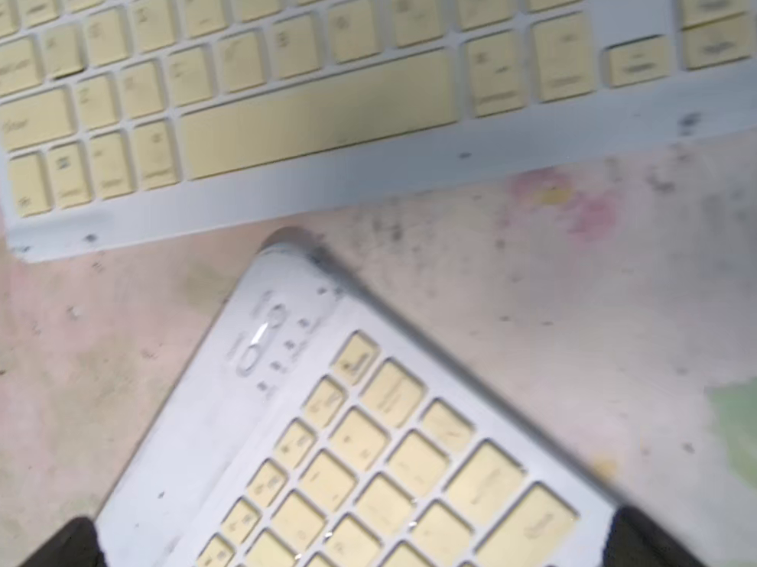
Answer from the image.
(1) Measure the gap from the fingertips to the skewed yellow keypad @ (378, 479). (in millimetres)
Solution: 70 mm
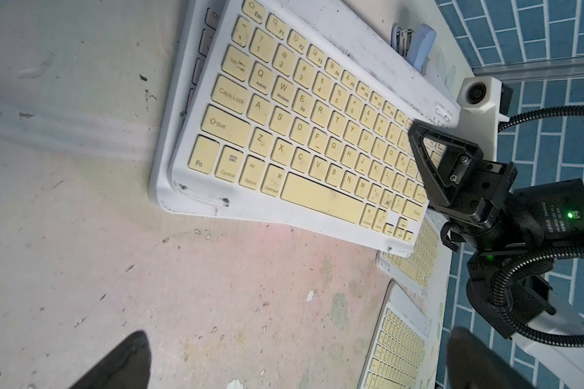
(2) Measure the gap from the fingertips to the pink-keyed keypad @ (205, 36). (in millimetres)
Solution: 154 mm
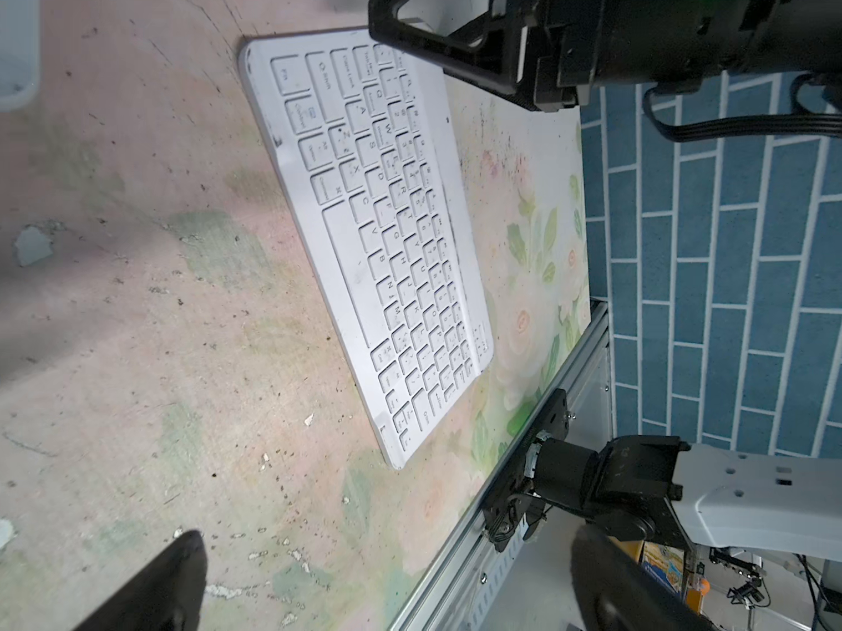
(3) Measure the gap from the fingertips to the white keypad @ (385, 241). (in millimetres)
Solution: 171 mm
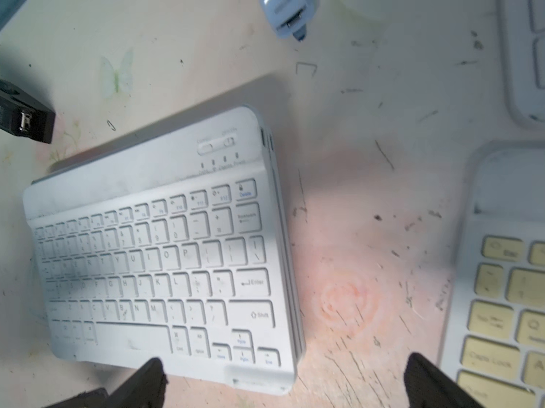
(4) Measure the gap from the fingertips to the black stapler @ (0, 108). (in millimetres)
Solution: 308 mm
